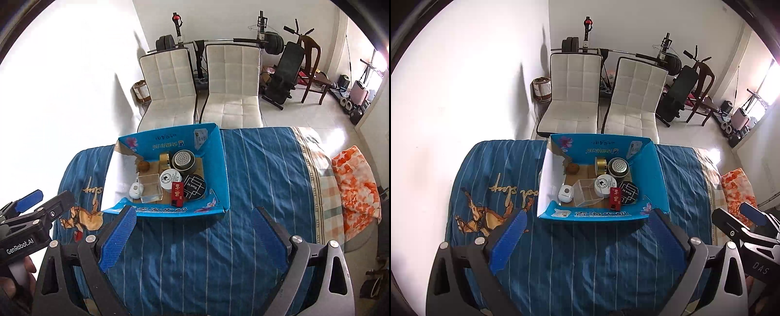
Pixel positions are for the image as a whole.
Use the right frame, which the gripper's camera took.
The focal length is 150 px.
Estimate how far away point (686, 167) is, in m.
0.537
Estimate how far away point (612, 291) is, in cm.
32.6
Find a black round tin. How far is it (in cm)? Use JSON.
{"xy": [628, 192], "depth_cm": 45.1}
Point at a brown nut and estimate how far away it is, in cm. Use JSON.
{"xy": [573, 168], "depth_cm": 49.0}
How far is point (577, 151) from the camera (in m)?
0.495
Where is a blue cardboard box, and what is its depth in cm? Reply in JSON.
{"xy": [657, 175], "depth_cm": 41.4}
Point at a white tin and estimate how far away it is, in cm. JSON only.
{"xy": [605, 185], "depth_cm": 45.7}
